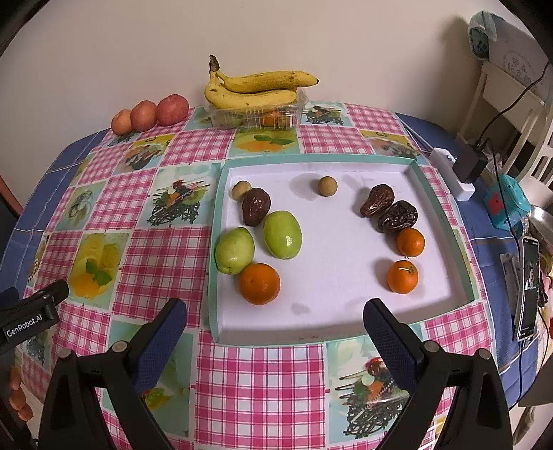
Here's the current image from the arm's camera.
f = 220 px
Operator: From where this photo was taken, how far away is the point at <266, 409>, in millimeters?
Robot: 149
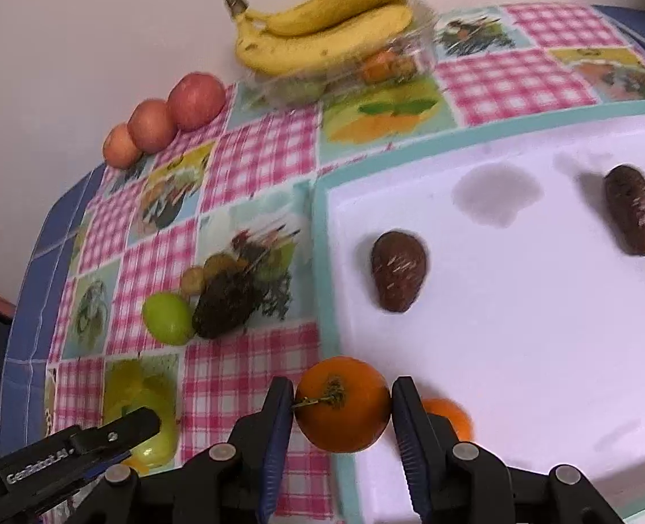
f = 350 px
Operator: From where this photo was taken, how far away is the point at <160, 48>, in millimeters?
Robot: 401
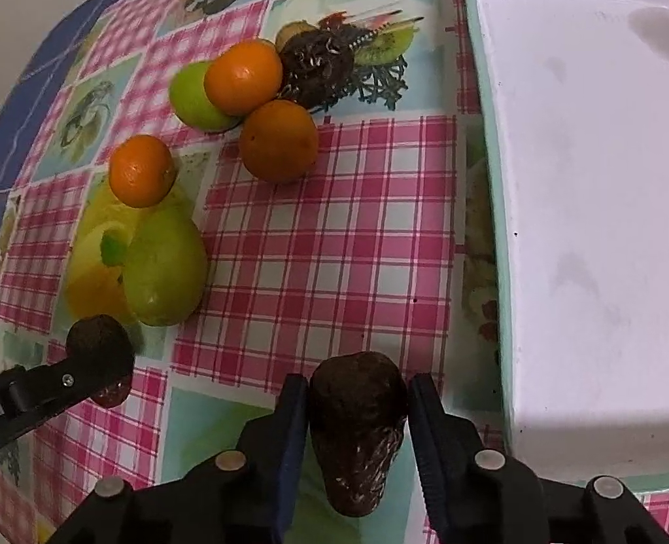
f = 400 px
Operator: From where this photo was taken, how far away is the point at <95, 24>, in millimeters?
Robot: 373
